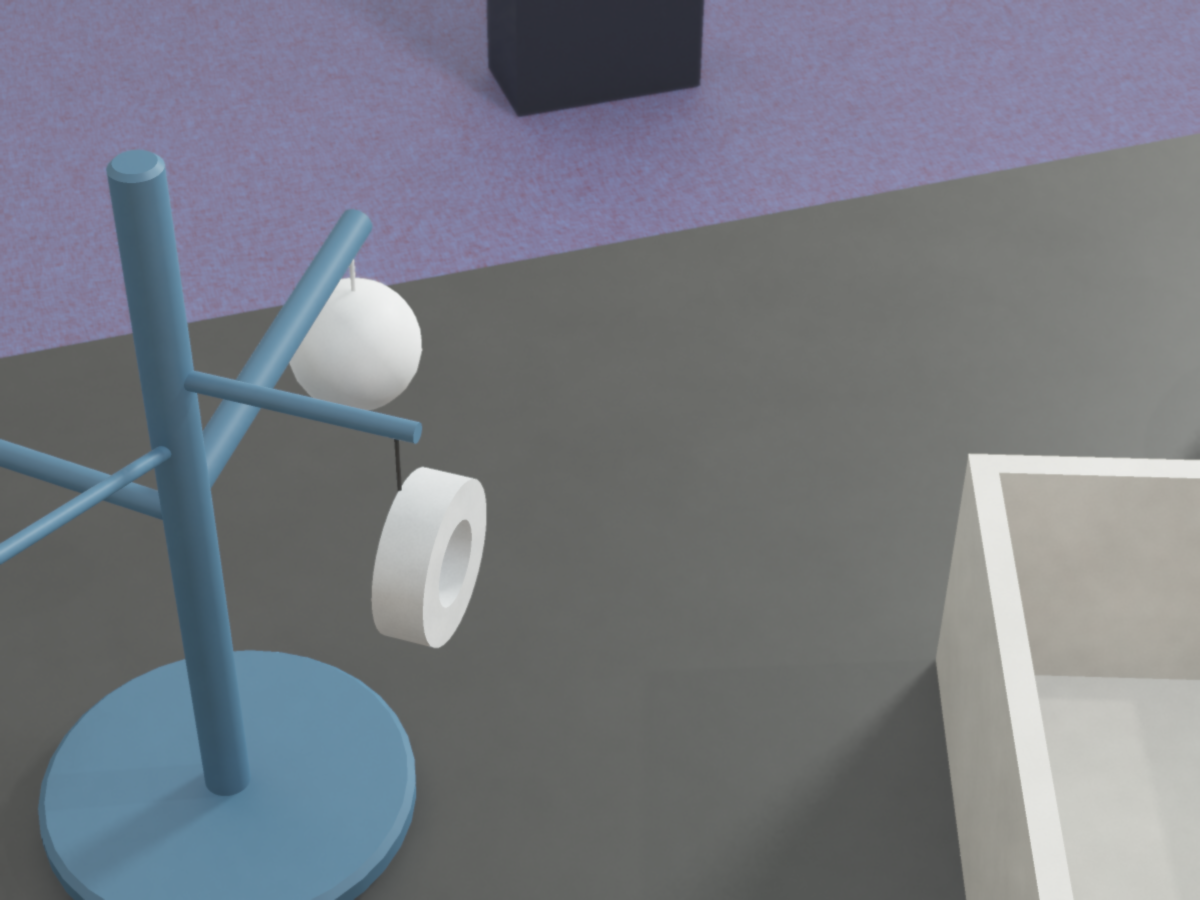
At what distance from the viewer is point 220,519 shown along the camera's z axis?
3.343 feet

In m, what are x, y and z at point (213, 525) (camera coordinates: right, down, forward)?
(-0.142, 0.028, 0.784)

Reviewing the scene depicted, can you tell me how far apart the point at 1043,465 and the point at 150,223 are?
38.2 cm

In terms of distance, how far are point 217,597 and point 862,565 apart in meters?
0.33

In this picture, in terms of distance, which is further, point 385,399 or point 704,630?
point 704,630

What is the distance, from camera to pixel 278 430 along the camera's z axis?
107.1 centimetres

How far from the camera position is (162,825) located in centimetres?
85.6

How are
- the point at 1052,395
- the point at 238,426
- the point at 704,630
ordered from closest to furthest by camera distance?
the point at 238,426, the point at 704,630, the point at 1052,395

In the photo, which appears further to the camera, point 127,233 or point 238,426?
point 238,426

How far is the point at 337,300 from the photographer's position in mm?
883

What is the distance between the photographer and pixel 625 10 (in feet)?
9.65

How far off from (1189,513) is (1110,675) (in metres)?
0.10

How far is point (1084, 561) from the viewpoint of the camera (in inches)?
35.32

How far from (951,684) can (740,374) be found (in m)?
0.26

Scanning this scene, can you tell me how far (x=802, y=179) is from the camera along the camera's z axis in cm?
288.3

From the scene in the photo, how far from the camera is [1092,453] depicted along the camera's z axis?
106.4 centimetres

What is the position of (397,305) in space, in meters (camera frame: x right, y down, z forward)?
(-0.085, -0.061, 0.892)

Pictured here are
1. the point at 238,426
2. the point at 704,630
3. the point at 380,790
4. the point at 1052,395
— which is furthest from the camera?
the point at 1052,395

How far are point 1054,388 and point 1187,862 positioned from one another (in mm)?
314

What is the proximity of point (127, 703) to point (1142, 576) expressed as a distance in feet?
1.43

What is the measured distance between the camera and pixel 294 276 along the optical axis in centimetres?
269.6

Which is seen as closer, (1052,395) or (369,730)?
(369,730)

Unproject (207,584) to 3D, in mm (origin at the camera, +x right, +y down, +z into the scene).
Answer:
(-147, 50, 794)
